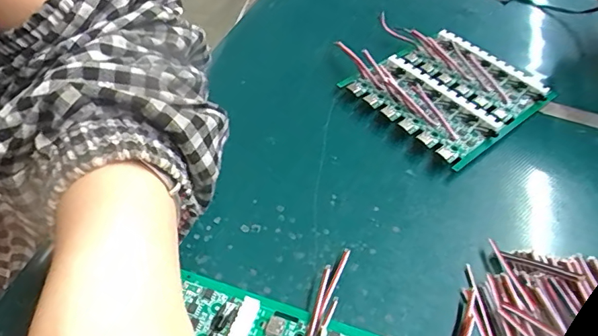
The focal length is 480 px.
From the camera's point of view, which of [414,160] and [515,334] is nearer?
[515,334]

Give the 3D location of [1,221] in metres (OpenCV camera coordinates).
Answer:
(-0.188, 0.034, 0.303)

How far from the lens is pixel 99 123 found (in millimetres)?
200

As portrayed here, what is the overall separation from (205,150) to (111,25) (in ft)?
0.26

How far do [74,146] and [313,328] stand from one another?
13.0 cm

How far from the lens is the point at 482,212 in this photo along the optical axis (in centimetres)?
28.2

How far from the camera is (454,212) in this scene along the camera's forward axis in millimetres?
280

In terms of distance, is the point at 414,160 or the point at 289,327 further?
the point at 414,160

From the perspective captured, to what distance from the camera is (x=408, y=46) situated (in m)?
0.38

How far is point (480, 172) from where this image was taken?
30.1cm

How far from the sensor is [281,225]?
26.7 centimetres

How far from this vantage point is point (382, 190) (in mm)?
288

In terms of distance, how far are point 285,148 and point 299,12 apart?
176 mm

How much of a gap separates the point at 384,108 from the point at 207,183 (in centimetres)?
14.4

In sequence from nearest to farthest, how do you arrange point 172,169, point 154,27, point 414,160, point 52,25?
point 172,169 → point 52,25 → point 154,27 → point 414,160

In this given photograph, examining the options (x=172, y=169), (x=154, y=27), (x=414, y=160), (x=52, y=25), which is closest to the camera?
(x=172, y=169)

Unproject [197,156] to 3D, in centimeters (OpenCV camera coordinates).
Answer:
(-4.8, -0.6, 22.5)

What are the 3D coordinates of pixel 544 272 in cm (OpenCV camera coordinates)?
(11.9, 5.1, 23.2)

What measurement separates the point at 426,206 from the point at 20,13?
0.760ft

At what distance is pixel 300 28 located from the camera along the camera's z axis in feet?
1.37

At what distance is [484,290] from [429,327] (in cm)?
3.5

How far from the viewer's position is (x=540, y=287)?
0.23 m

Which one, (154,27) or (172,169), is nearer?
(172,169)
